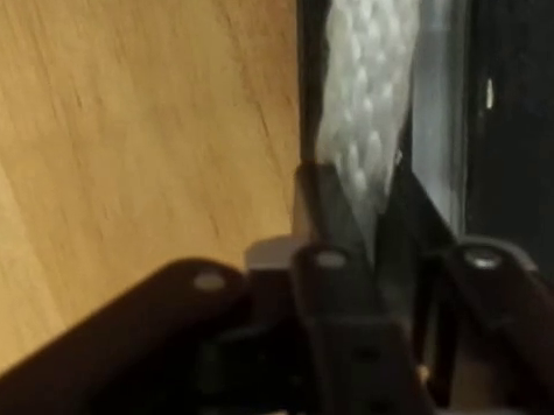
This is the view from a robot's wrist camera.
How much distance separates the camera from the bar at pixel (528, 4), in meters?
0.206 meters
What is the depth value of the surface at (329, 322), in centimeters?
10.6 centimeters
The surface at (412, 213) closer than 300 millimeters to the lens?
yes
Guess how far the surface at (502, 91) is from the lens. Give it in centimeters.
21.3 centimeters
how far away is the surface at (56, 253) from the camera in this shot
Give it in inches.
11.3 inches
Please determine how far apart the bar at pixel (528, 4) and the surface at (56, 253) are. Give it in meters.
0.169 meters
